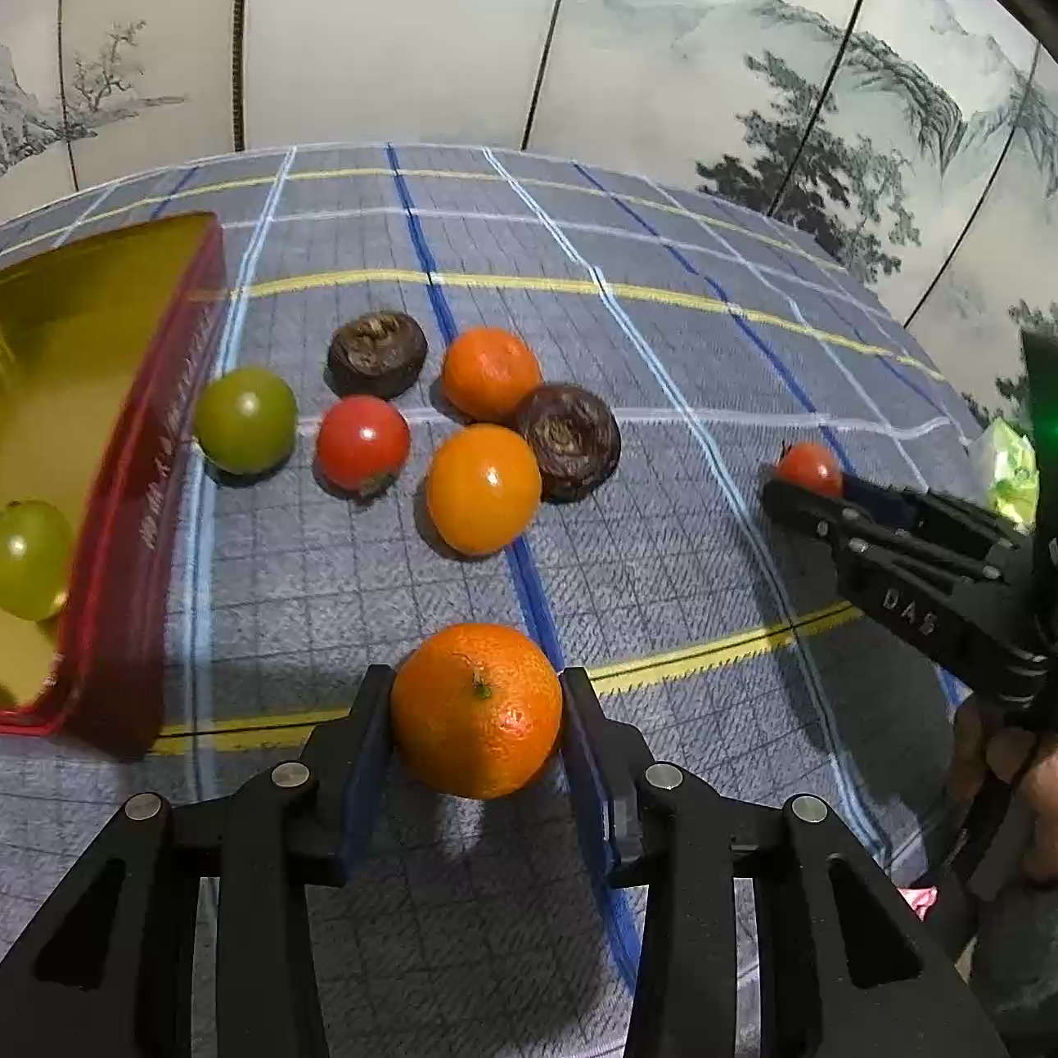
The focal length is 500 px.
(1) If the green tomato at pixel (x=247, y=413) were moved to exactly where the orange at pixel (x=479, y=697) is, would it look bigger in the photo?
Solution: Yes
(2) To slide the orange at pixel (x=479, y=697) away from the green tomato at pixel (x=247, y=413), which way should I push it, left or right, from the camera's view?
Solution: Right
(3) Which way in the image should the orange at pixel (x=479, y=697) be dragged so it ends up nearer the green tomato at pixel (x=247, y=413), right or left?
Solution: Left
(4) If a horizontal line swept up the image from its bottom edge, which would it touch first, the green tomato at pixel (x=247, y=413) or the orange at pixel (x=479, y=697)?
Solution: The orange
